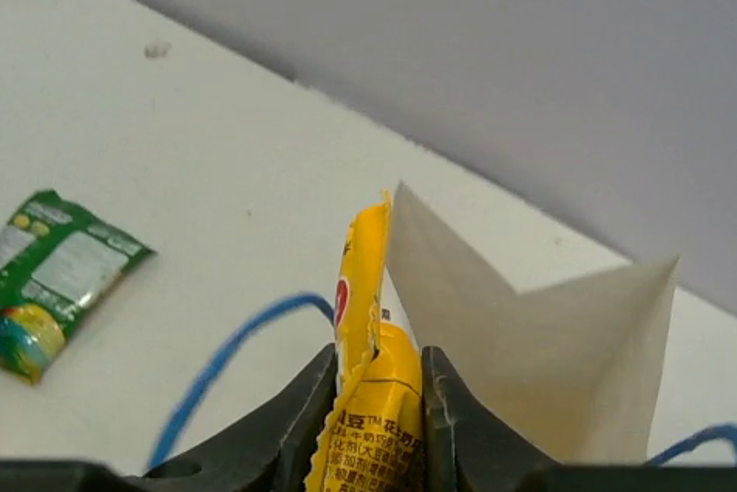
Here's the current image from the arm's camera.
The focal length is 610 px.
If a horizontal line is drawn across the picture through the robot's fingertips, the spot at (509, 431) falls below it.
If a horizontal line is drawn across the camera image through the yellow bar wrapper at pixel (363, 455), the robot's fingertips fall above it.
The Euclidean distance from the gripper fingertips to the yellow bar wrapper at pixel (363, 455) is 1.9in.
